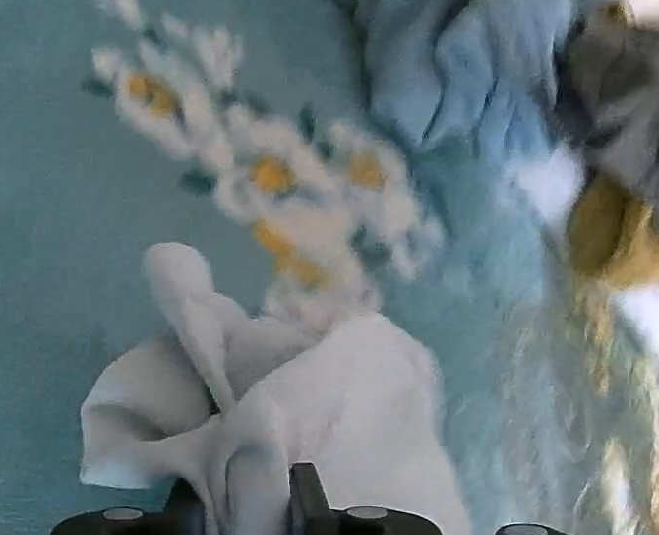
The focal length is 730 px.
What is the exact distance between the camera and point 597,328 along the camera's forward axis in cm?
59.8

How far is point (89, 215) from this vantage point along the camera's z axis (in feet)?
0.772

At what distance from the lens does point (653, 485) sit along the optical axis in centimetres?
61.0

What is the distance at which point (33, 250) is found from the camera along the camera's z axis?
212mm

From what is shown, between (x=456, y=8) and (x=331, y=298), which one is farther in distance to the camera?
(x=456, y=8)

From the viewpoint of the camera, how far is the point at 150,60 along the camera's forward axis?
28.6 cm

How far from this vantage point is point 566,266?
58.2 cm

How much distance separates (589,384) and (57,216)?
1.469 ft

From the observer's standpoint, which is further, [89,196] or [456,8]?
[456,8]

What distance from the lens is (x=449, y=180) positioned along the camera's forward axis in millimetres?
458

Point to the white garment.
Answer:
(329, 402)

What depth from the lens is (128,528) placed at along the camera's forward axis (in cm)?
9.6

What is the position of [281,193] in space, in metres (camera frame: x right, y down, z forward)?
(-0.021, -0.033, 0.324)

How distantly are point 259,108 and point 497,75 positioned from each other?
0.145 meters

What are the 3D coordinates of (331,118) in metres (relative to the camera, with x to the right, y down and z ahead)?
(0.002, -0.077, 0.376)

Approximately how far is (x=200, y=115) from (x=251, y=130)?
3.0cm

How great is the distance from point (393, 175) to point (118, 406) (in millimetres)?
277

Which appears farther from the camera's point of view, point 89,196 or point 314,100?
point 314,100
